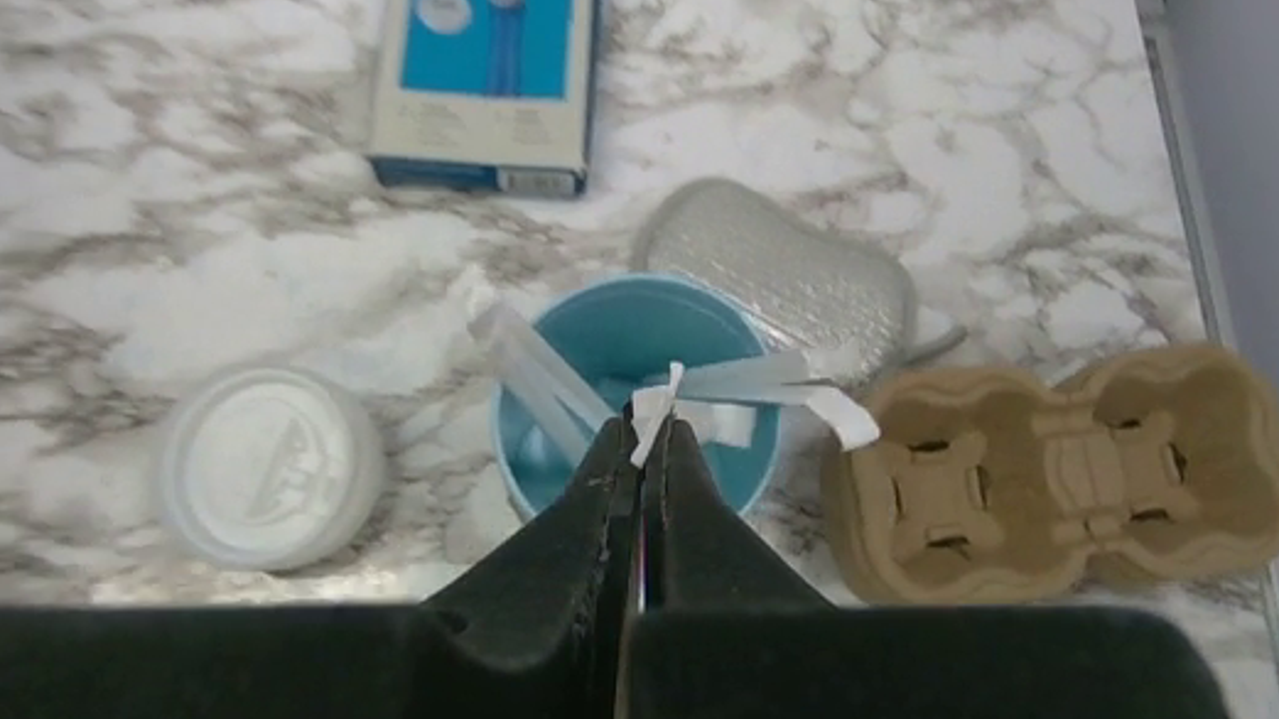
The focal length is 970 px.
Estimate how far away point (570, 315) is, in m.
0.37
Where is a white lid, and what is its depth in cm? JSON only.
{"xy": [271, 450], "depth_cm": 43.9}
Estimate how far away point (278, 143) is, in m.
0.53
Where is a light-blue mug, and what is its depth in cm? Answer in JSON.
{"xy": [624, 327], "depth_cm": 41.0}
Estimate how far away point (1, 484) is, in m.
0.46
